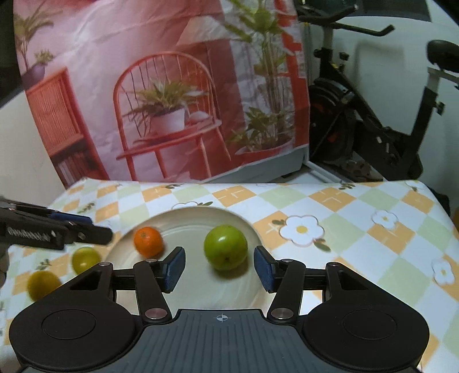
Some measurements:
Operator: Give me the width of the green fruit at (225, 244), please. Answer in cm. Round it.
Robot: Approximately 4 cm.
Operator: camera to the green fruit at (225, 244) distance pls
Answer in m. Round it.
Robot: I'd estimate 0.21 m.
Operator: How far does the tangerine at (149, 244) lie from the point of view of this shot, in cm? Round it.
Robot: The camera is 25 cm from the tangerine at (149, 244).
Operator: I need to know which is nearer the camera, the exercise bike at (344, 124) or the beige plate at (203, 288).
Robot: The nearer one is the beige plate.
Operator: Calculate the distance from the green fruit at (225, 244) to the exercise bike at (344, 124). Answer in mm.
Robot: roughly 1048 mm
